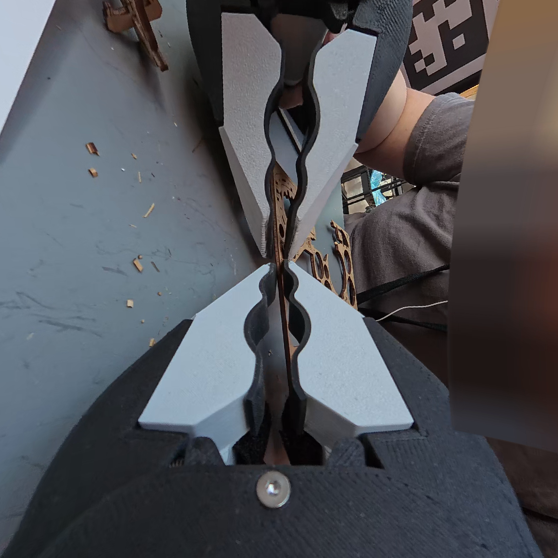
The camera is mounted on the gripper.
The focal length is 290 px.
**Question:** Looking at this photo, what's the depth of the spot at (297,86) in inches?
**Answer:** Looks like 7.0 inches.

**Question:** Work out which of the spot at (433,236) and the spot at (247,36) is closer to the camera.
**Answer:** Pretty sure it's the spot at (247,36).

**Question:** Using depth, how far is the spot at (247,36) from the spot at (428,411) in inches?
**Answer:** About 5.9 inches.

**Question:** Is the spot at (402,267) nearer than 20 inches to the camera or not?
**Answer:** yep

